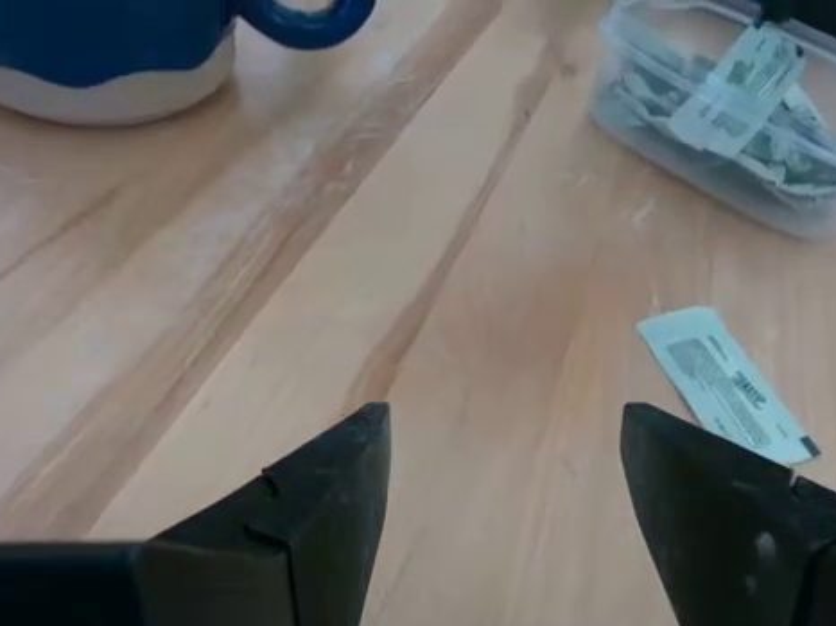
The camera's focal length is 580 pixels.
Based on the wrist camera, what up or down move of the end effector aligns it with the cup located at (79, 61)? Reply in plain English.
The TCP, moving up or down in the tool frame to center on the cup located at (79, 61), needs to go 7.1 centimetres up.
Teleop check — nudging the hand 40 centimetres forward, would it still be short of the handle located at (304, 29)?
No.
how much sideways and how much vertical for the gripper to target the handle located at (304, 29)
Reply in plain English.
In the wrist camera view, aligning the jaws with the handle located at (304, 29) takes a move of 7.0 centimetres to the left and 8.6 centimetres up.
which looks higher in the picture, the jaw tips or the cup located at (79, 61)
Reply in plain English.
The cup located at (79, 61) is higher in the picture.
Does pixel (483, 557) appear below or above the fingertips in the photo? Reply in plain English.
In the photo, pixel (483, 557) is below the fingertips.
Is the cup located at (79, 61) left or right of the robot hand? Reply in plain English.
With the gripper as reference, the cup located at (79, 61) sits to the left.
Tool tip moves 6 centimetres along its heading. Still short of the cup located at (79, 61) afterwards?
Yes.
